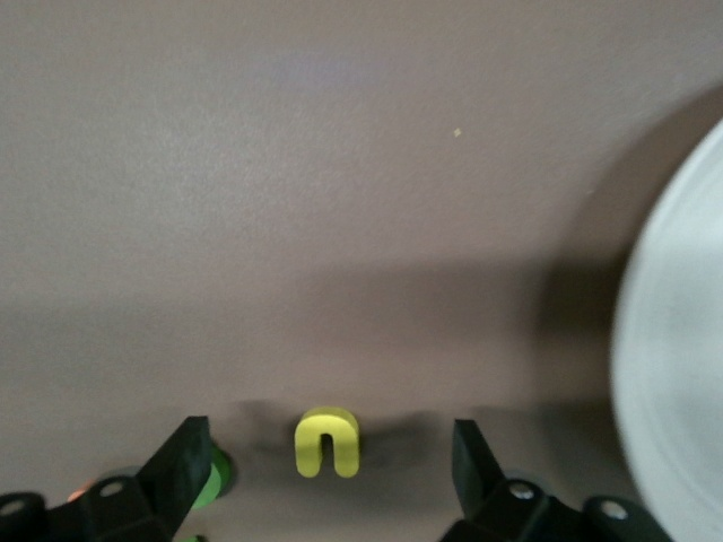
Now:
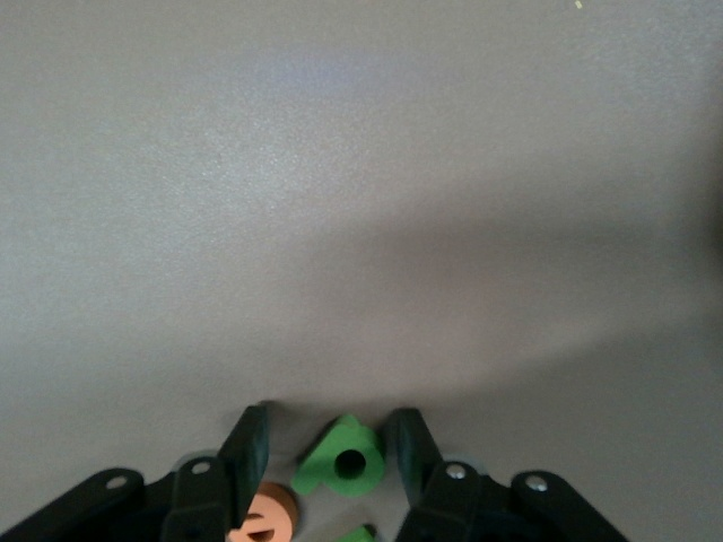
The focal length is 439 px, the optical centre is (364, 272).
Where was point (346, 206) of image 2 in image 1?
[234, 252]
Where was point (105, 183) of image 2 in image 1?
[26, 181]
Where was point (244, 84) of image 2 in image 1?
[168, 126]
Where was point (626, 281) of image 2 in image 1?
[457, 370]
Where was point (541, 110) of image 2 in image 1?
[413, 210]
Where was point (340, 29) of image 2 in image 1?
[259, 101]
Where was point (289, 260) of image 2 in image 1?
[177, 287]
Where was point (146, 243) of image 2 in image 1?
[52, 243]
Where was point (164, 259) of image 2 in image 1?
[66, 261]
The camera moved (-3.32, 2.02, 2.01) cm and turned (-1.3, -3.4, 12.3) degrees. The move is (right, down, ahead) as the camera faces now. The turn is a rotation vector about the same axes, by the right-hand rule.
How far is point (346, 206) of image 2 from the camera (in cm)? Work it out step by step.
Same point in image 1: (234, 252)
Lens distortion: small
Without the rotation = (234, 252) rotated by (1.3, 3.4, -12.3) degrees = (259, 267)
Shift in x = 259 − 346 = -87 px
Pixels from centre = 259 − 364 = -105 px
Depth = (focal length × move right − pixels from centre × move ahead) / shift = (439 × (-3.32) − (-105) × 2.01) / (-87) = (-1457.48 − (-211.05)) / (-87) = -1246.43 / (-87) = 14.3 cm
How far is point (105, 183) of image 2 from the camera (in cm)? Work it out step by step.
Same point in image 1: (26, 181)
Lens distortion: small
Without the rotation = (26, 181) rotated by (1.3, 3.4, -12.3) degrees = (53, 243)
Shift in y = 243 − 183 = 60 px
Pixels from centre = 243 − 272 = -29 px
Depth = (focal length × move down − pixels from centre × move ahead) / shift = (439 × 2.02 − (-29) × 2.01) / 60 = (886.78 − (-58.29)) / 60 = 945.07 / 60 = 15.8 cm
